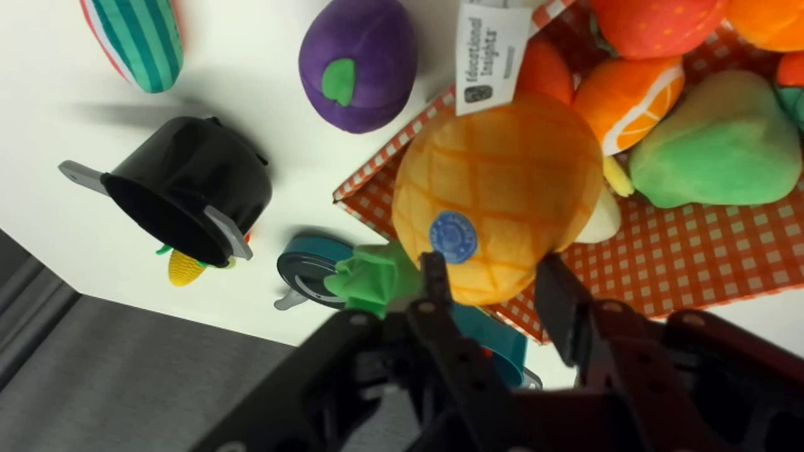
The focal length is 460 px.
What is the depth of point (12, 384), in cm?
147.2
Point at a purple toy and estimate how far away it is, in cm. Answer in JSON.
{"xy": [358, 55], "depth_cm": 21.4}
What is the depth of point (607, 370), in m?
0.10
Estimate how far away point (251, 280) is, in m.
0.63
